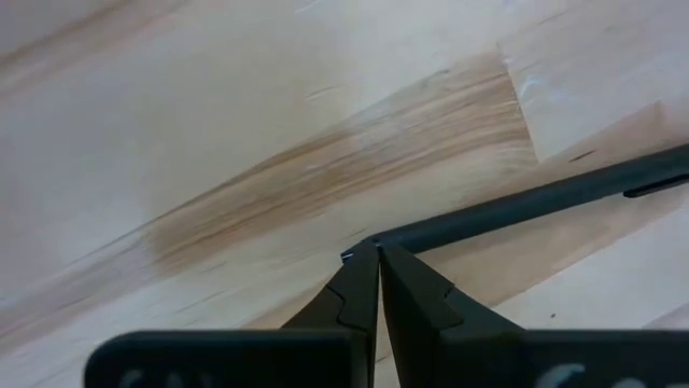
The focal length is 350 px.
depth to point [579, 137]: 120 millimetres
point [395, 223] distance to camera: 117 millimetres
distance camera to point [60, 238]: 102 millimetres
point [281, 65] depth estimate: 99 millimetres
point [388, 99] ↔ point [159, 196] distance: 74 millimetres
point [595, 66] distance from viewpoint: 114 millimetres
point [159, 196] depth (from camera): 103 millimetres
